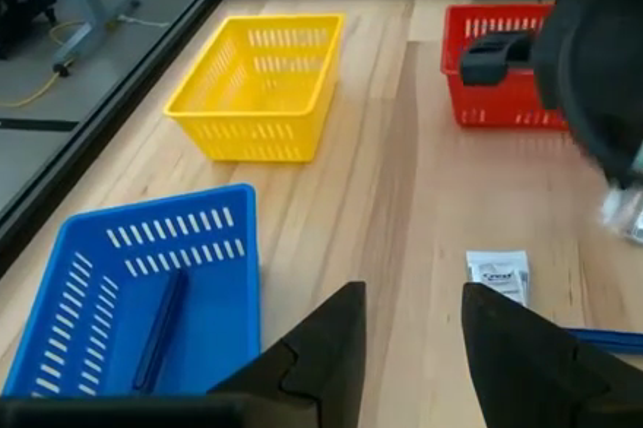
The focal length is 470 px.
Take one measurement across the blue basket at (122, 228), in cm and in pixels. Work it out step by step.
True size ≈ 11.6 cm
Opposite edges: (37, 291), (261, 288)
Size in pixels = sqrt((261 - 37)^2 + (291 - 288)^2) = 224 px
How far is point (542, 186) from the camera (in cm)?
33.9
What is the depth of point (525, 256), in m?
0.29
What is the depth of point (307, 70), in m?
0.45
